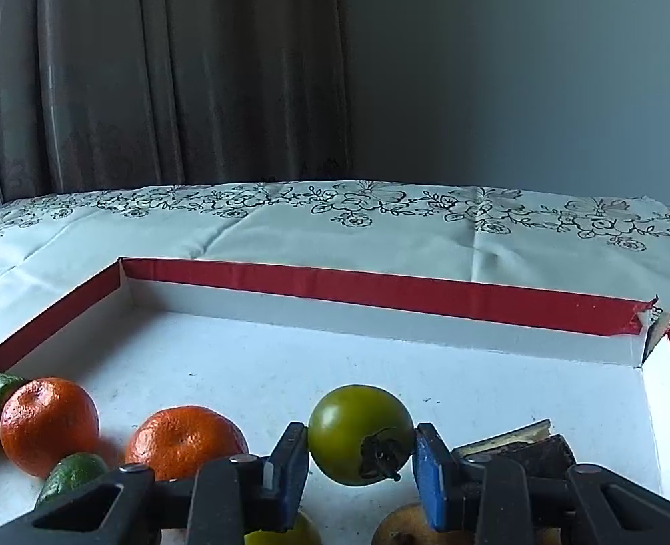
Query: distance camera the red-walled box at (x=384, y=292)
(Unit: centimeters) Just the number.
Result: 24.9
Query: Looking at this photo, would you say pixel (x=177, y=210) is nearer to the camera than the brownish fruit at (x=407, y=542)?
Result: No.
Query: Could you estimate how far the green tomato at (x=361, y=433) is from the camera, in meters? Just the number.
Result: 0.126
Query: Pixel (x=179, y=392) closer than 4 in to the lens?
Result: No.
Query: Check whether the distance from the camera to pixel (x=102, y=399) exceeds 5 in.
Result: Yes.
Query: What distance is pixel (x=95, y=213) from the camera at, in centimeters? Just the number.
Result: 51.4
